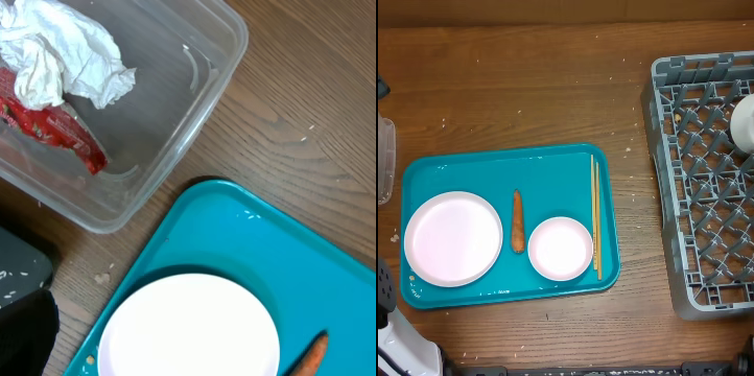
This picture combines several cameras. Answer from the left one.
Quick sanity check: is the crumpled tissue seen at [58, 52] closer than 10 centimeters to the end effector tips? Write 1 for yes and 0 for no.
0
Need the left-right offset of the red wrapper seen at [43, 125] wrt the fingertips. Answer in centimetres. Use signs: + is right.
-15.3
how much further does the gripper need to advance to be level with the red wrapper seen at [43, 125]
Answer in centimetres.
21.5
